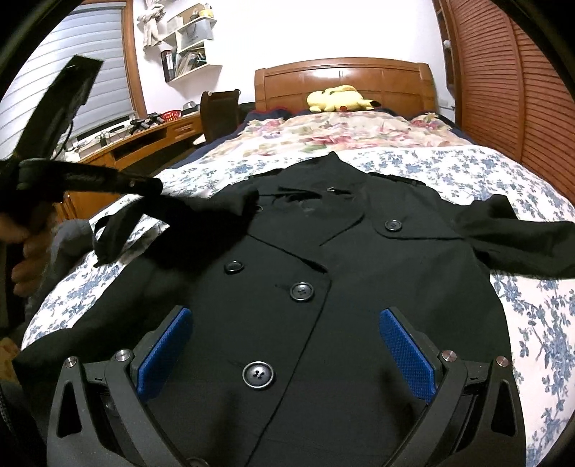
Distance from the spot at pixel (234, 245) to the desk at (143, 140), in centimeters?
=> 138.2
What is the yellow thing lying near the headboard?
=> A plush toy.
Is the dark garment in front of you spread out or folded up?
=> It is spread out across the bed.
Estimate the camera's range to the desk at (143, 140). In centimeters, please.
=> 114.6
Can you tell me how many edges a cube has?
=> Twelve edges.
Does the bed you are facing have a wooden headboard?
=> Yes, it does.
